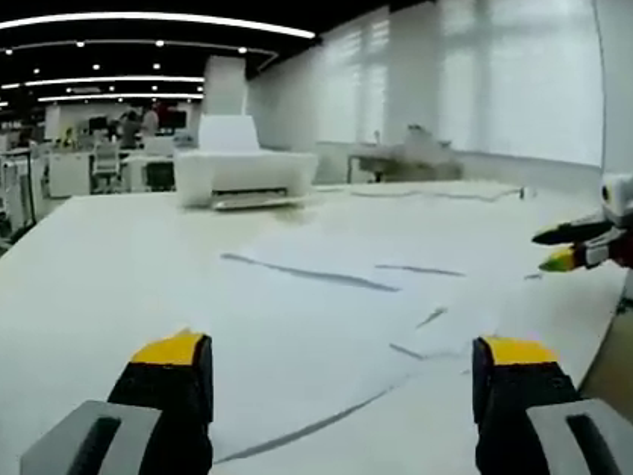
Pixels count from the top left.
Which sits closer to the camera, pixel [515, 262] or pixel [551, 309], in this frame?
Pixel [551, 309].

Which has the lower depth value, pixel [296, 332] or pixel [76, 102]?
Pixel [296, 332] is nearer the lens.

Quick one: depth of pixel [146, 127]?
I'd say 467.7 cm.

